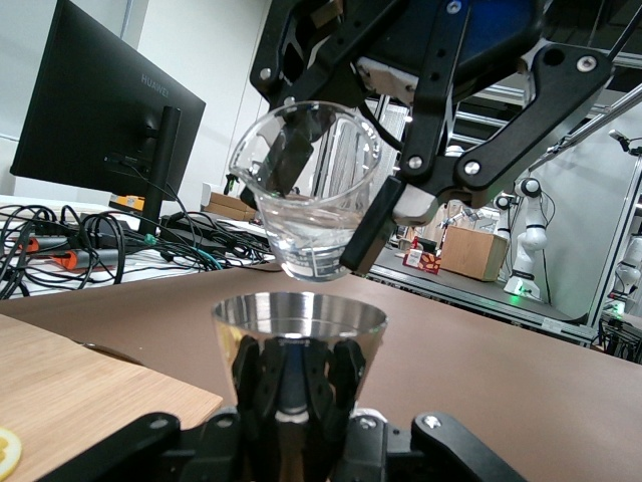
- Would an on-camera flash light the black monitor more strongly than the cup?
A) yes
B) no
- B
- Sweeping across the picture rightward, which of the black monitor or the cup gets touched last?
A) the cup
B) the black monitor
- A
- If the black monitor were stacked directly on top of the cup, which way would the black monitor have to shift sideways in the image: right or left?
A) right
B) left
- A
